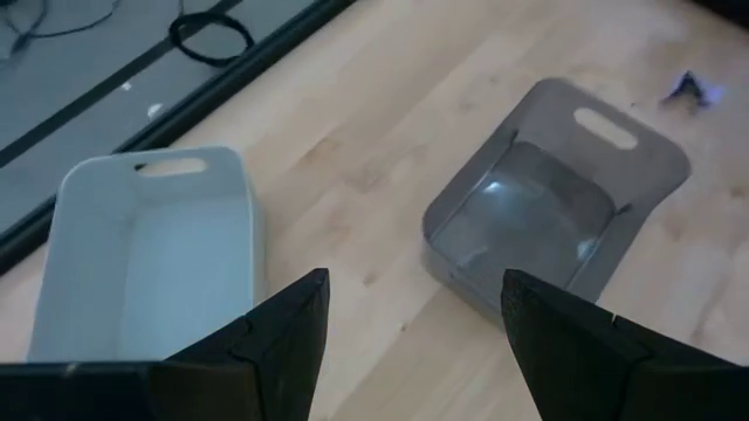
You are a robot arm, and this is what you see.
To get my fingers lined up with the white container located at (155, 274), which way and how far do I move sideways?
Answer: 8.3 inches left
Estimate how much forward motion is left before the fingertips come level with the white container located at (155, 274).
Answer: 7.9 inches
